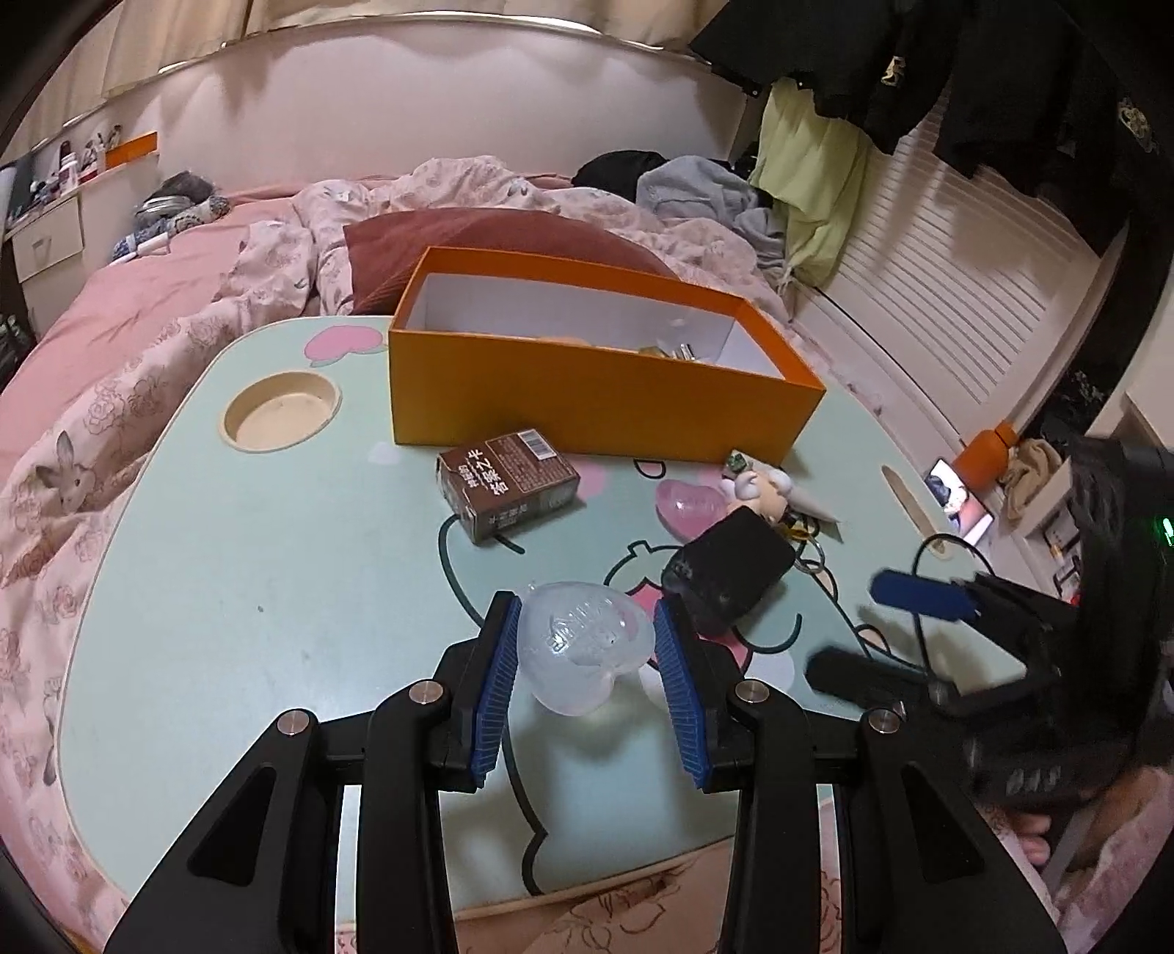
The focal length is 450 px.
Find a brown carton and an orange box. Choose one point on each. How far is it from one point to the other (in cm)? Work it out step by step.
Brown carton: pixel (508, 485), depth ≈ 19.3 cm
Orange box: pixel (588, 396), depth ≈ 21.7 cm
Difference across the image ≈ 5.6 cm
Depth difference = 21.7 - 19.3 = 2.4 cm
Total distance = √(difference across the image² + depth difference²) = √(5.6² + 2.4²) = 6.1 cm
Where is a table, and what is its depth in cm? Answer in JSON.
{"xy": [220, 587], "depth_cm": 14.3}
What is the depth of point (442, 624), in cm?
16.4
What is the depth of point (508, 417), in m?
0.22
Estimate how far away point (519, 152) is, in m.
1.03
